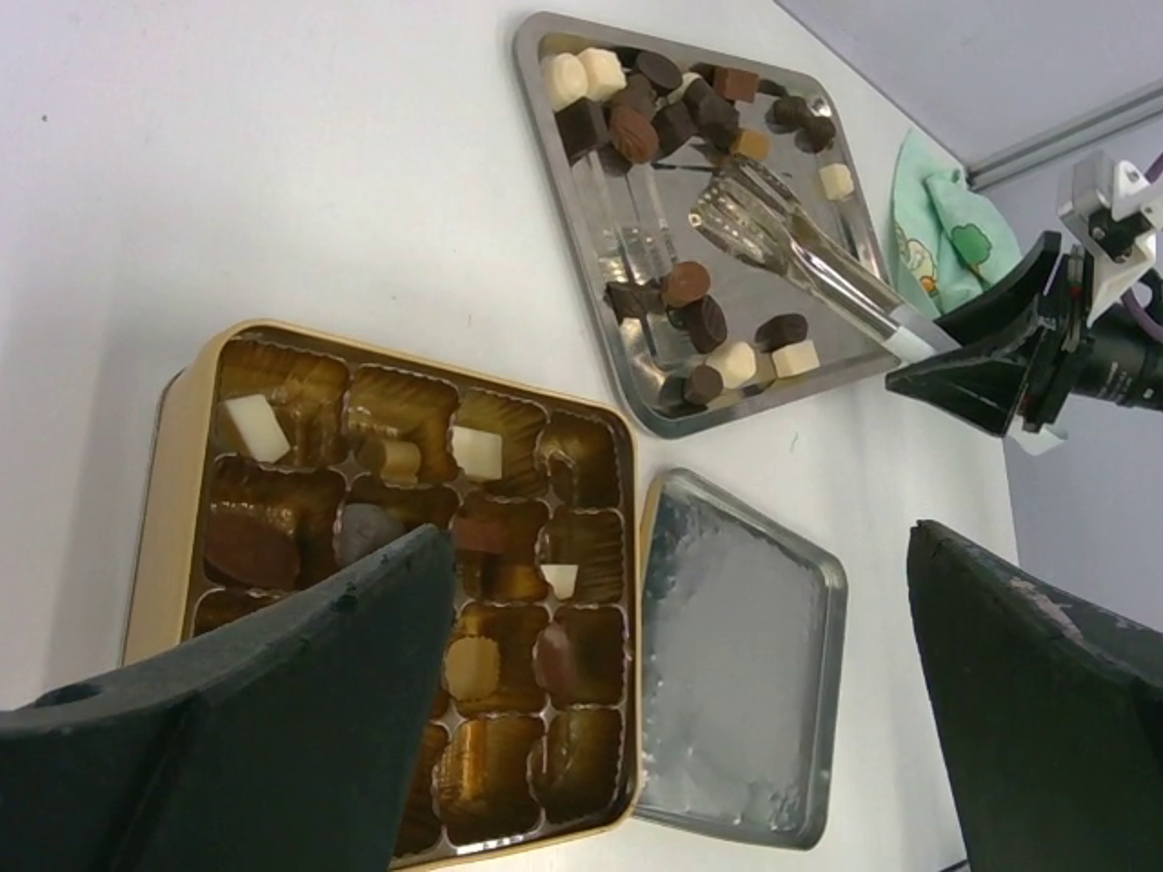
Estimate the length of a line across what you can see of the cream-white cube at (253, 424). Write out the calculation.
Actual size: about 2.4 cm
Endpoints: (241, 399), (271, 461)
Apparent size = sqrt((271 - 241)^2 + (461 - 399)^2) = 69 px
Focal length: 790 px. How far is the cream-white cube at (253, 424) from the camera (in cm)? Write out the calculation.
Depth = focal length * actual size / apparent size = 790 * 2.4 / 69 = 27.5 cm
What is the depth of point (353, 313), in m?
0.340
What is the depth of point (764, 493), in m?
0.519
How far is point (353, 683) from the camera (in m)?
0.102
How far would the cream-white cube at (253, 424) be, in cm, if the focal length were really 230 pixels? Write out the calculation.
Depth = focal length * actual size / apparent size = 230 * 2.4 / 69 = 8.0 cm
